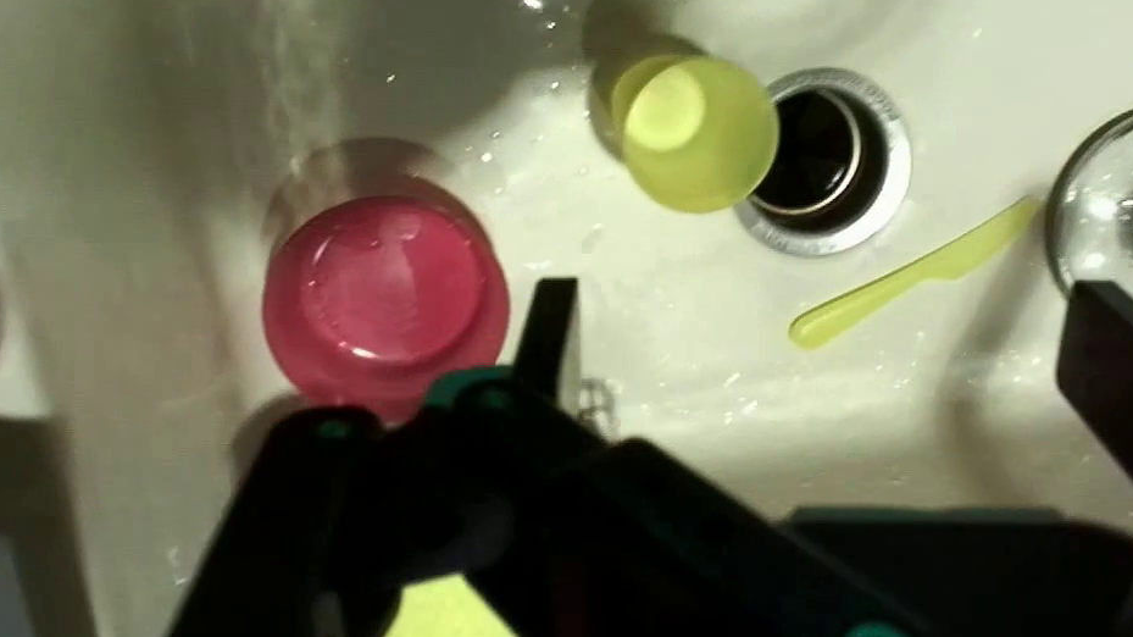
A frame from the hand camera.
**Question:** If a spotlight crossed the photo starting at the left edge, would it light the pink bowl at [388, 297] after or before lighting the centre?
**Answer:** before

**Question:** For the slowest grab of the drain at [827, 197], should the gripper parked at the left or right edge of the picture be used?
**Answer:** left

**Question:** Measured horizontally, which side edge of the photo is a shorter distance from the drain: left or right?
**Answer:** right

